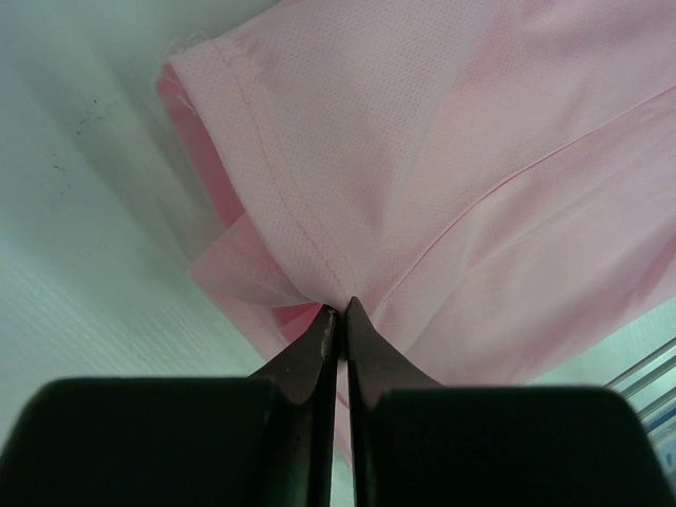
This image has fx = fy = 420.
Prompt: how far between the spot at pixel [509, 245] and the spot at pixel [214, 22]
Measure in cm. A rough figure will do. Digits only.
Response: 16

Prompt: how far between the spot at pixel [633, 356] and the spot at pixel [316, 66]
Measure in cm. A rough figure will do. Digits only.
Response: 29

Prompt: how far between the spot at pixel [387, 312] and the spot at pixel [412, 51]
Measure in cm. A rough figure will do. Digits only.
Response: 11

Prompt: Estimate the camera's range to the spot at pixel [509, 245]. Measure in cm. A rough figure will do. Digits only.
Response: 21

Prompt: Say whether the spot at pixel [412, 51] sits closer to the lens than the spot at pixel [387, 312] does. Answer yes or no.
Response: Yes.

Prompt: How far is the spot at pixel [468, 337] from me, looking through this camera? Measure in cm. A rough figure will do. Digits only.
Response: 22

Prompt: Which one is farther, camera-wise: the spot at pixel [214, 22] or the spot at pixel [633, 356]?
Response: spot at pixel [633, 356]

